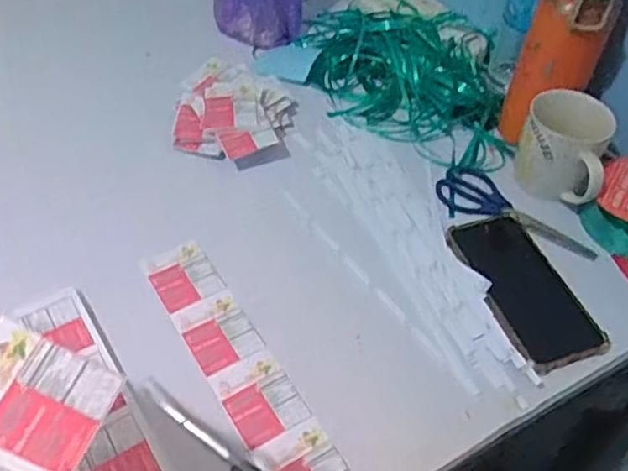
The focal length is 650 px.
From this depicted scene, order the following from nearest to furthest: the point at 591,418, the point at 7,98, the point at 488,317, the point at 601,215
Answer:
the point at 488,317, the point at 601,215, the point at 7,98, the point at 591,418

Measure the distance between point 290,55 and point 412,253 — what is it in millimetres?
353

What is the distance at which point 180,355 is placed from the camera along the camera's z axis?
0.557 metres

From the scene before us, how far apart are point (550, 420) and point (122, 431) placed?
648 millimetres

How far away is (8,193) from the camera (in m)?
0.685

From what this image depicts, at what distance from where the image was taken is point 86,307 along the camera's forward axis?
57.8cm

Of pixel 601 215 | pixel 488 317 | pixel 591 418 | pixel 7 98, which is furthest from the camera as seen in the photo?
pixel 591 418

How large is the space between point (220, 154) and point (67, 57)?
29.4cm

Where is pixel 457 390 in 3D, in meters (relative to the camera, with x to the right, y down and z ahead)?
(0.122, 0.131, 0.550)

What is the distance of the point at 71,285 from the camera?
59.7cm

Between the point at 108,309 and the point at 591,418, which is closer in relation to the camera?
the point at 108,309

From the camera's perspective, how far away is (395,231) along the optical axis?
65.7cm

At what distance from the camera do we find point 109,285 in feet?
1.991

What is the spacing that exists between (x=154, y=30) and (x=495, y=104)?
0.466 m

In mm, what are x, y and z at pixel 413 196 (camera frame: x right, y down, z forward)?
(105, -41, 688)

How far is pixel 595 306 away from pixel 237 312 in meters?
0.326

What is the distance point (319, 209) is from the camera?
68.2 centimetres

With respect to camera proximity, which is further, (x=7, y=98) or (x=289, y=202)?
(x=7, y=98)

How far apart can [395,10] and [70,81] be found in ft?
1.440

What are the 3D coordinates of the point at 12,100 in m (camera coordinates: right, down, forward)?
(-0.361, -0.162, 0.783)

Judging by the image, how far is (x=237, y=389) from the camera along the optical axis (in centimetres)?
53.8

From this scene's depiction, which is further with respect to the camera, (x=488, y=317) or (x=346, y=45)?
(x=346, y=45)

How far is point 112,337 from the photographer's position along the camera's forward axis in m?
0.566
